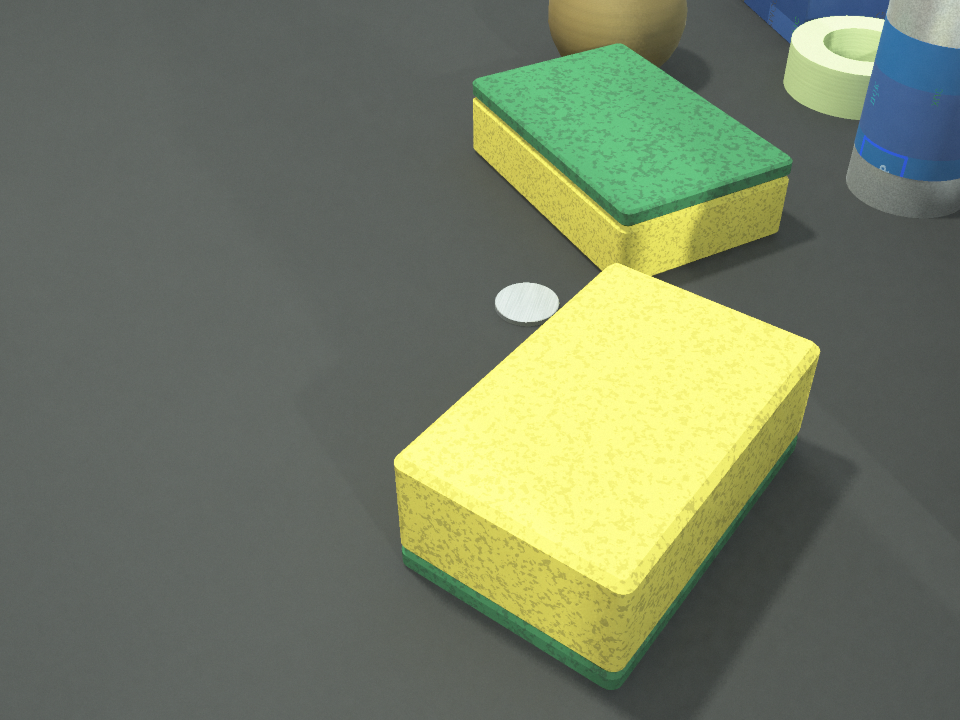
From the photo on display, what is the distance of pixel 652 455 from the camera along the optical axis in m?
0.237

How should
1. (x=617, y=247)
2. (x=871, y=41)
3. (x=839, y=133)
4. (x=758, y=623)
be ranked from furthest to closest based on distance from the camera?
1. (x=871, y=41)
2. (x=839, y=133)
3. (x=617, y=247)
4. (x=758, y=623)

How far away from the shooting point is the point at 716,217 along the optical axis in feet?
1.131

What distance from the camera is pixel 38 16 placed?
51.1 centimetres

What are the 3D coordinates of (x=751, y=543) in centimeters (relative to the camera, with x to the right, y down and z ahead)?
(6.7, 4.6, 26.5)

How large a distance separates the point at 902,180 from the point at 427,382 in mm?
183

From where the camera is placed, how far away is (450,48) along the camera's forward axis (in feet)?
1.577

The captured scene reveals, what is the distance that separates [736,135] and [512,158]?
7.8 centimetres

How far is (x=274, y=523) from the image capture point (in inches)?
10.68

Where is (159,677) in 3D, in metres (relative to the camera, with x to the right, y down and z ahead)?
(-0.071, 0.071, 0.238)

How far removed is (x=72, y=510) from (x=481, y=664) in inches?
4.53

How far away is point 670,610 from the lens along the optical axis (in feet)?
0.800

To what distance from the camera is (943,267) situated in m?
0.352

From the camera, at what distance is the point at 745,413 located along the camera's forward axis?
0.247 meters

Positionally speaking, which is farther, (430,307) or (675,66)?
(675,66)

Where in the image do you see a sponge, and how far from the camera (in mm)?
(629,159), 348 mm

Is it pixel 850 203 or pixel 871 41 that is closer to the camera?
pixel 850 203

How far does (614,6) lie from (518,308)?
14.9 cm
